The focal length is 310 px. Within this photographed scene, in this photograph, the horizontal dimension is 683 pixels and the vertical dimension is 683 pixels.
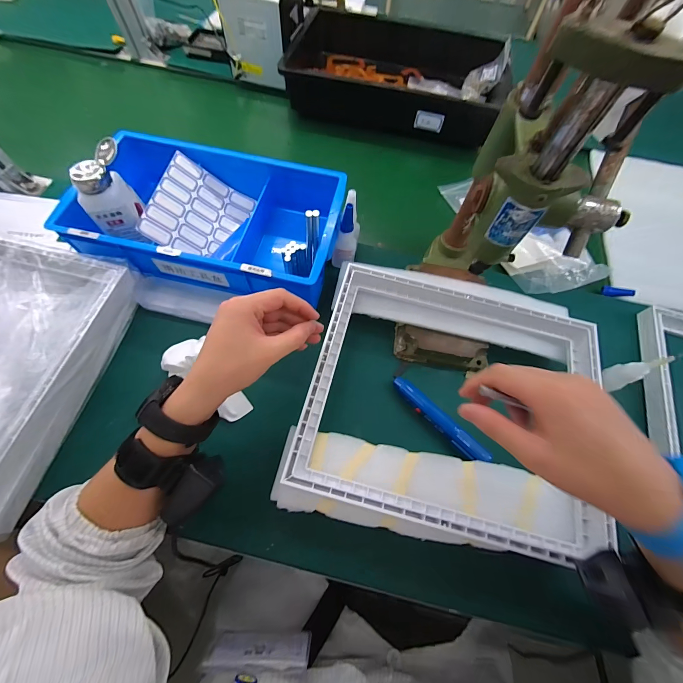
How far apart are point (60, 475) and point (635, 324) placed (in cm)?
80.6

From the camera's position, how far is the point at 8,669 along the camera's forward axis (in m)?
0.192

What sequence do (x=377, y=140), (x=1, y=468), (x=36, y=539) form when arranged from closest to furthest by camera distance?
(x=36, y=539) < (x=1, y=468) < (x=377, y=140)

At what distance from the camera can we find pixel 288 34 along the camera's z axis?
1.933 feet

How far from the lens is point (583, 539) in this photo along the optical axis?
31.2 centimetres

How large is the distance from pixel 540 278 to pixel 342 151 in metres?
0.510

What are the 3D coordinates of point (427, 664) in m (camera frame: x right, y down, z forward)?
(0.116, 0.436, 0.418)

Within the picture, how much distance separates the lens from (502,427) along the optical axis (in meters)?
0.240

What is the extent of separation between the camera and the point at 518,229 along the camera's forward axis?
273 millimetres

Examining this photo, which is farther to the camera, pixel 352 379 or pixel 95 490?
pixel 352 379

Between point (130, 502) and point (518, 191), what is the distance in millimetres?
428

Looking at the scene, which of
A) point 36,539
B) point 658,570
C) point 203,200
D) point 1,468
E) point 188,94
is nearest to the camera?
point 658,570

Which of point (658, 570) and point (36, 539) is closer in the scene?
point (658, 570)

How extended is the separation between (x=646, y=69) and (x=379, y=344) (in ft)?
1.077

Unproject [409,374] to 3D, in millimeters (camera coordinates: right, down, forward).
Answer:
(92, 45, 422)

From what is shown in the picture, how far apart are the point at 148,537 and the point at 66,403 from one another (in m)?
0.190

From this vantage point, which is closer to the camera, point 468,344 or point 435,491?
point 435,491

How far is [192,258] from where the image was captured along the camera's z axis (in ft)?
1.257

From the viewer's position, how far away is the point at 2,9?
31.58 inches

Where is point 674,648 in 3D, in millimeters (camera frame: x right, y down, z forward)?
(257, 236, 239)

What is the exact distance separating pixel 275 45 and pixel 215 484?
0.761m

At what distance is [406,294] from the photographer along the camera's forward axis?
1.354 feet

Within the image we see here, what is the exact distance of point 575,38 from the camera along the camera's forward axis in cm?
17.5
